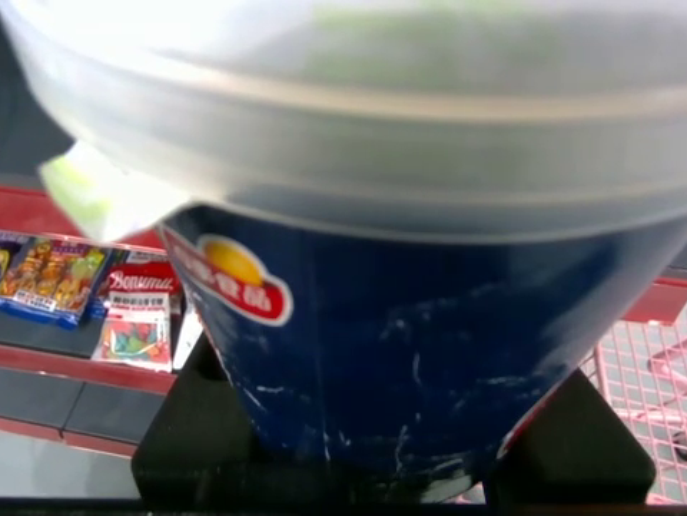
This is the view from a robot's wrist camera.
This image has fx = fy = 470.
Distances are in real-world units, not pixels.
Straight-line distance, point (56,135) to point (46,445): 97.2 centimeters.
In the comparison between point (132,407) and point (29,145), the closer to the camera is point (29,145).
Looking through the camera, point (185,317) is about 73.2 centimeters away.
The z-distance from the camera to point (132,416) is 106.5 centimeters.
